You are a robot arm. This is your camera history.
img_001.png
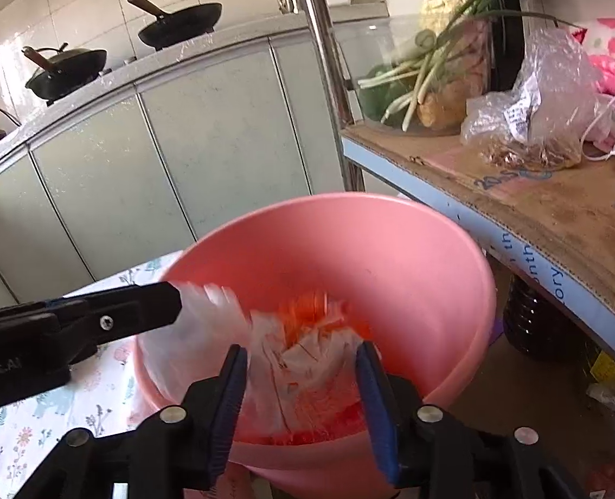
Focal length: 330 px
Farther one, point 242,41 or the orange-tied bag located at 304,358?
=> Point 242,41.
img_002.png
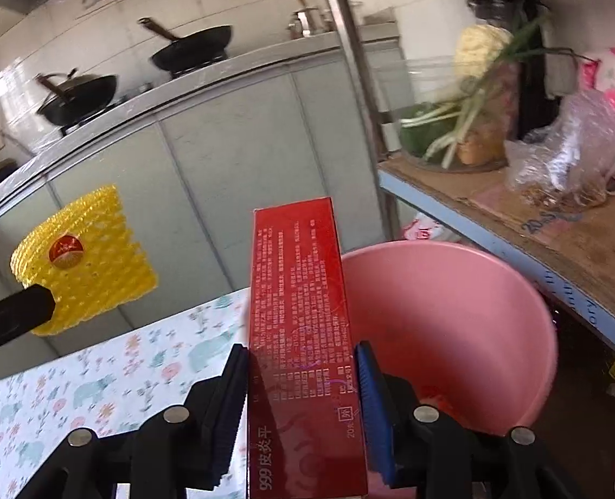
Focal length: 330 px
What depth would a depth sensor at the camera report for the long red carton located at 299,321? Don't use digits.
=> Thirteen centimetres.
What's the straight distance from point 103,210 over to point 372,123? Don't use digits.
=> Forty-six centimetres.
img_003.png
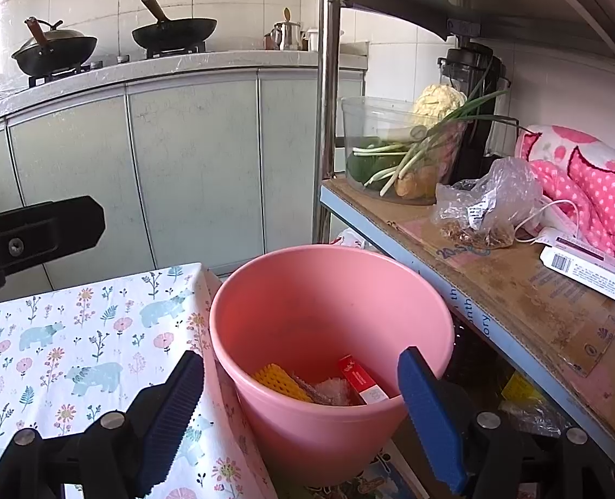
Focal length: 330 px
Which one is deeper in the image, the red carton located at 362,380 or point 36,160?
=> Point 36,160.
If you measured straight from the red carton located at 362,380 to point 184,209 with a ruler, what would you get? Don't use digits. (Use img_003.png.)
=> Eighty-four centimetres.
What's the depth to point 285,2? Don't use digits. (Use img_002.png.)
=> One hundred twenty-one centimetres.
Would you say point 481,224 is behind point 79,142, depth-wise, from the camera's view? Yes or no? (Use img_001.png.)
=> No.
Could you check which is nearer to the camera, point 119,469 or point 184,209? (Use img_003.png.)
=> Point 119,469.
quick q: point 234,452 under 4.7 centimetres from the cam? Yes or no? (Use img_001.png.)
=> No.
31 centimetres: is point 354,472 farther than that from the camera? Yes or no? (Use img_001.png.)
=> No.
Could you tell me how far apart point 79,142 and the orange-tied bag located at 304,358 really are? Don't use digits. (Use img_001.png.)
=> One hundred centimetres.
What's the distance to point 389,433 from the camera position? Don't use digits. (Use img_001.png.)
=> Seven centimetres.
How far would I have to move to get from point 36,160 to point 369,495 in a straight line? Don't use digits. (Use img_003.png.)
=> One hundred twelve centimetres.
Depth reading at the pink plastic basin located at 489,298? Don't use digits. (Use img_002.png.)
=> Twenty-six centimetres.
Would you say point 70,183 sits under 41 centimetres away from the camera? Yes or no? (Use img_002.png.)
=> No.
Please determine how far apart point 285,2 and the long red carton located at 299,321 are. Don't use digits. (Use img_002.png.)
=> One hundred fifty-eight centimetres.
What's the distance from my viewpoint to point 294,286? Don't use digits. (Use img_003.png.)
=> Forty centimetres.
